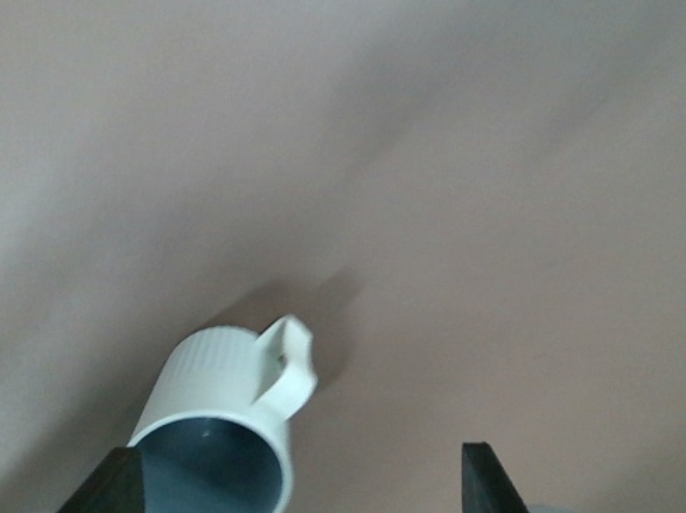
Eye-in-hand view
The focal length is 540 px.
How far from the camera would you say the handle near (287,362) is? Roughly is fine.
approx. 26 centimetres
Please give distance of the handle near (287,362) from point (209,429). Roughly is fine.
approx. 8 centimetres
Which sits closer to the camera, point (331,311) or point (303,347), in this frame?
point (303,347)
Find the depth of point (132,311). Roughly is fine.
approx. 32 centimetres
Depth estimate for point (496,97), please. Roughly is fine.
approx. 31 centimetres
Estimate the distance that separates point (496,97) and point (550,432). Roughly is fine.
approx. 24 centimetres
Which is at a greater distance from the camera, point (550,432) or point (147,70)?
point (550,432)
